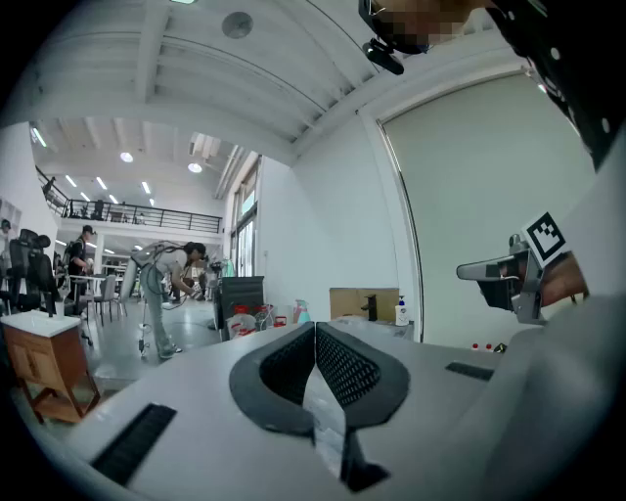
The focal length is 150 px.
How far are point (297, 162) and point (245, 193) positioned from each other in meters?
3.894

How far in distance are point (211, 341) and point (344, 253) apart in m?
2.115

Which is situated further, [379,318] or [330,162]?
[330,162]

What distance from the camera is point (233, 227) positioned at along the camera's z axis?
5357 millimetres

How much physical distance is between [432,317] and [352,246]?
840 mm

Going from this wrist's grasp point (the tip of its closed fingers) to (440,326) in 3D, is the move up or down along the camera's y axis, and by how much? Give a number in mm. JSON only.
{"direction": "down", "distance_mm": 505}

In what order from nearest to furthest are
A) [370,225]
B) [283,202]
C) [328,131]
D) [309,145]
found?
[370,225]
[328,131]
[309,145]
[283,202]

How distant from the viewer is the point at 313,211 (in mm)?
1595

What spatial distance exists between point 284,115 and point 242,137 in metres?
0.558

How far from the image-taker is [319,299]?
4.709 feet

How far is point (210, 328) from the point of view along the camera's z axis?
2.029 meters

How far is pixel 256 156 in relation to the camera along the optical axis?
13.259 ft

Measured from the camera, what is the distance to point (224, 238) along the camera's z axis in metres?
5.308

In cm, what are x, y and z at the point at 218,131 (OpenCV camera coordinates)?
(-106.5, -131.3, 121.5)

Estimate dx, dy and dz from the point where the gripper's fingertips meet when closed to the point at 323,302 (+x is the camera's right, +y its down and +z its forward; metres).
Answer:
(0.077, 0.466, 1.281)

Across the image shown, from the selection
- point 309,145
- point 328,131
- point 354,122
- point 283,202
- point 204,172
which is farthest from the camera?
point 204,172

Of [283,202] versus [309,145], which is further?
[283,202]

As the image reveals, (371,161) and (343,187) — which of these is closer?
(371,161)

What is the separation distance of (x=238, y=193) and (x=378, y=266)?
652.4 cm

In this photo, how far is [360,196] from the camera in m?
1.187

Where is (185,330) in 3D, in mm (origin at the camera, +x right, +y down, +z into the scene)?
(-2166, 1357, 1834)

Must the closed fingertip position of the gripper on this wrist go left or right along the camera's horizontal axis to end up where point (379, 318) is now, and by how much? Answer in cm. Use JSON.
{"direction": "right", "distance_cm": 44.1}

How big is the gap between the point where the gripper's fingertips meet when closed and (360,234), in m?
1.133

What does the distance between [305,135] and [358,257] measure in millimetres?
1683

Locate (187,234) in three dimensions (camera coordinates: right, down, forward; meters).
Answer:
(-5.281, -0.632, 5.038)

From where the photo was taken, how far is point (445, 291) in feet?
2.703

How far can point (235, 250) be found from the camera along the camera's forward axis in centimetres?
495.1
